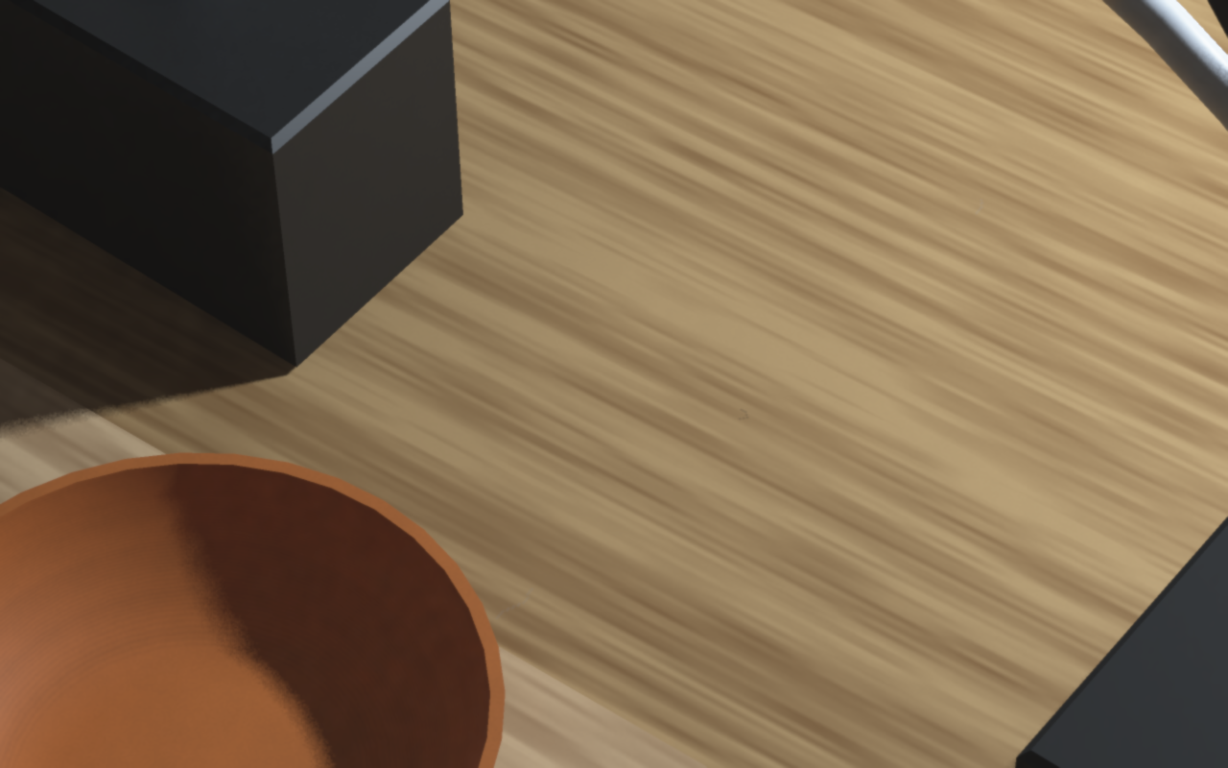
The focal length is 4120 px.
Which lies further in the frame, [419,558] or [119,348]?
[119,348]

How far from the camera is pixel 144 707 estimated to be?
864 mm

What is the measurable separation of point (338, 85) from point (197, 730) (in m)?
0.142

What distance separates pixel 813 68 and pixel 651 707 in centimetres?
19.3

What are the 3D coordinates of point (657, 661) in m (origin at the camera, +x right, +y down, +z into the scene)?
(0.009, 0.059, 0.875)

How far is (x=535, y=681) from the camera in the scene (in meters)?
0.872

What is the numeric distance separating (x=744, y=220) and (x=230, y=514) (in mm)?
154

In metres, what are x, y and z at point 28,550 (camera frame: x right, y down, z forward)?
(-0.123, 0.035, 0.868)

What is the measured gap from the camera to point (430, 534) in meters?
0.899

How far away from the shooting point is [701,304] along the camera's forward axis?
0.941m

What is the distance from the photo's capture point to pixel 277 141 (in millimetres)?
877

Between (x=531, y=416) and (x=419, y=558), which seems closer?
(x=419, y=558)

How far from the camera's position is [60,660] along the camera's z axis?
86.9 cm

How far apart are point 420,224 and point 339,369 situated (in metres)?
0.040

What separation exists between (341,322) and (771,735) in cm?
14.8

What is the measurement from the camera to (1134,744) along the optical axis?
81.7 centimetres

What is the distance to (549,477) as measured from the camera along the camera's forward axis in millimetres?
909

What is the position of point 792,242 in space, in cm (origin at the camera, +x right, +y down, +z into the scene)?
(4.1, -3.3, 95.3)

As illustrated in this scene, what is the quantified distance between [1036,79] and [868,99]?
4.1 cm

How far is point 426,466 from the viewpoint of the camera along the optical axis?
2.990 ft
